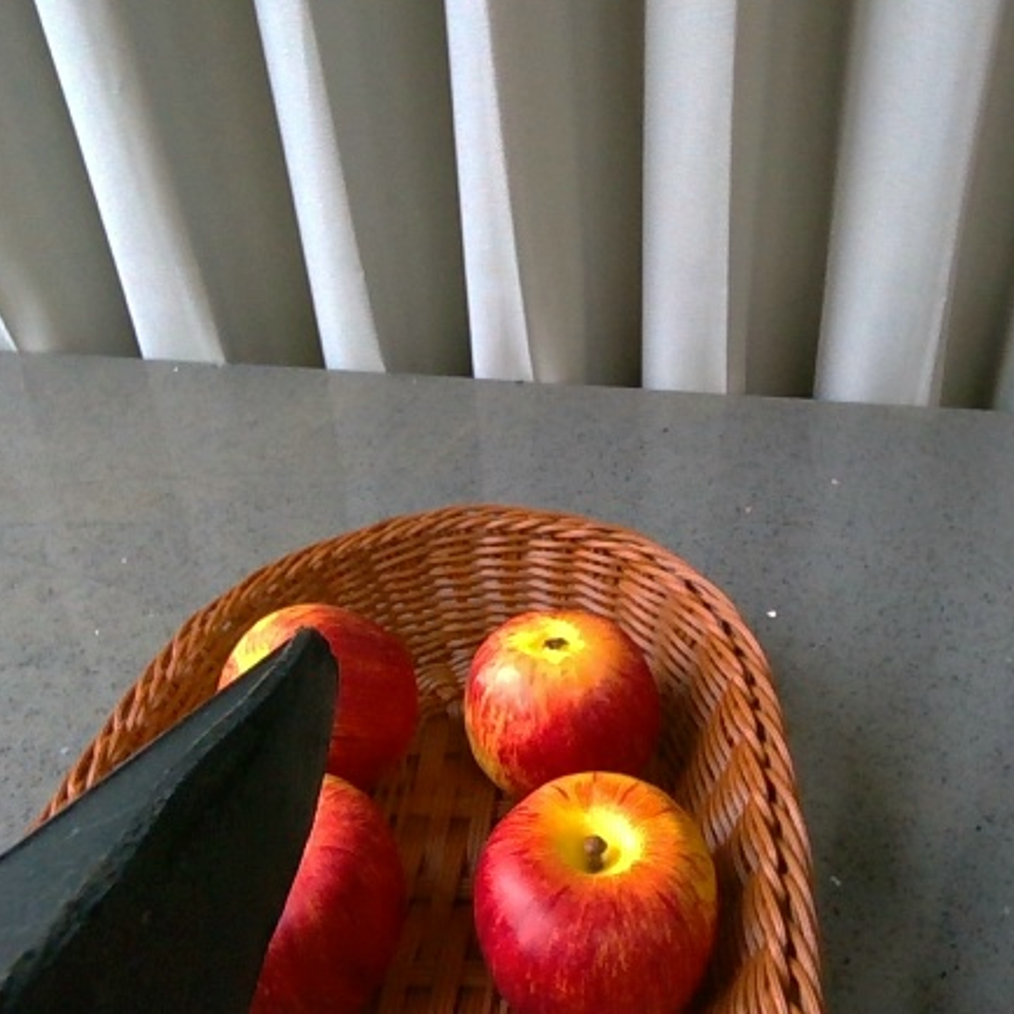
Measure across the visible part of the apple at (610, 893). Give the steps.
True size ≈ 6.9 cm
Opposite edges: (473, 893), (716, 893)
Size in pixels = 716 − 473 = 243 px
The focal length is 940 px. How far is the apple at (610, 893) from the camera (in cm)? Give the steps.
Depth = focal length × true size / size in pixels = 940 × 6.9 / 243 = 26.7 cm
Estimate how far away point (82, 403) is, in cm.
67.7
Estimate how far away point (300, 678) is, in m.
0.090
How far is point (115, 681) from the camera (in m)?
0.438
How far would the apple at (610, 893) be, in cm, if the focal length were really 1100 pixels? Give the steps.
Depth = focal length × true size / size in pixels = 1100 × 6.9 / 243 = 31.2 cm
